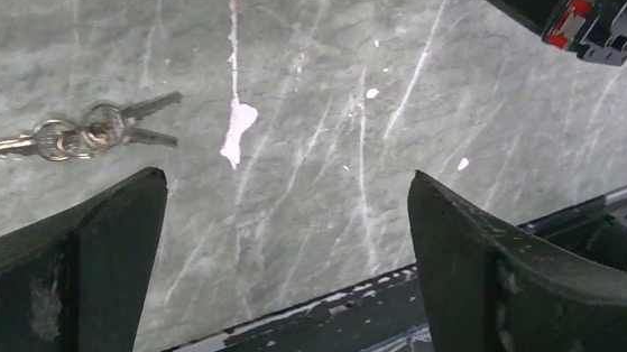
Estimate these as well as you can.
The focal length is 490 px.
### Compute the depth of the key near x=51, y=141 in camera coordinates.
Approximately 0.199 meters.

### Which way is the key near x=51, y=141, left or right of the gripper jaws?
Left.

